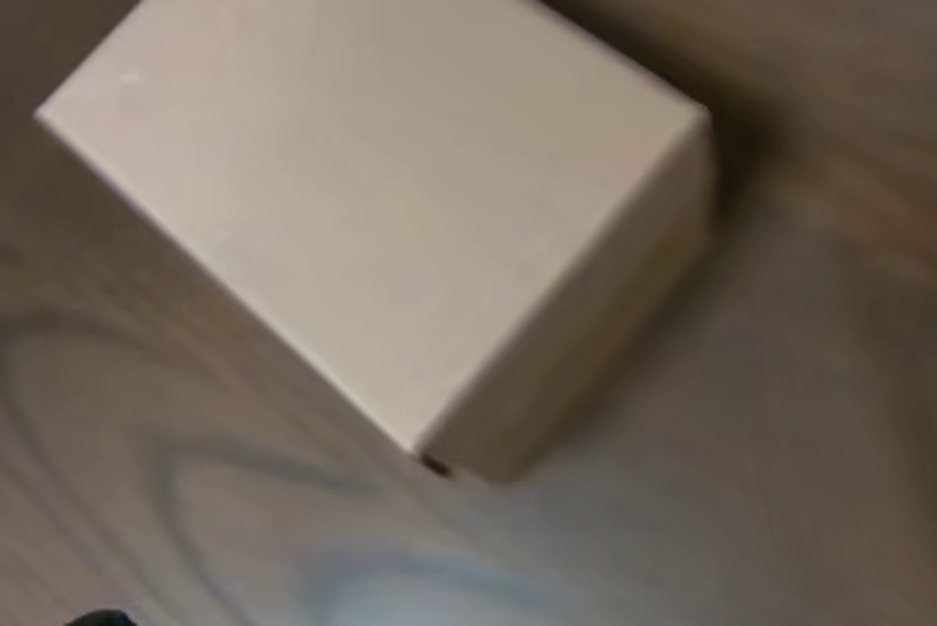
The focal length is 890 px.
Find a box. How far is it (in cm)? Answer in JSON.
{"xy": [408, 159], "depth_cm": 27.7}
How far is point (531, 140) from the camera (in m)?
0.272
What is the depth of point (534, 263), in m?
0.260
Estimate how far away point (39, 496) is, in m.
0.388
